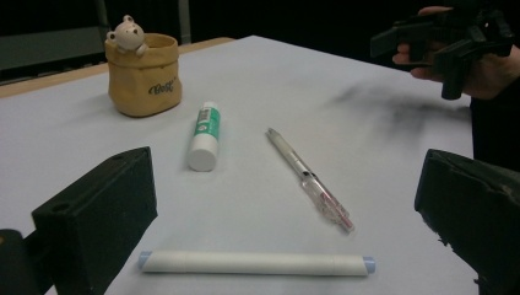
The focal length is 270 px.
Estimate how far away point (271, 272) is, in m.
0.164
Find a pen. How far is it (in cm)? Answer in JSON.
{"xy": [328, 204], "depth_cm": 21.2}
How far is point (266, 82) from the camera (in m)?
0.434
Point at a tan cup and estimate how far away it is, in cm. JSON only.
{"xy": [145, 86], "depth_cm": 29.2}
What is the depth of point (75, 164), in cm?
23.4
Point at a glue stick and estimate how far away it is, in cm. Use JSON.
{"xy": [202, 153], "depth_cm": 23.2}
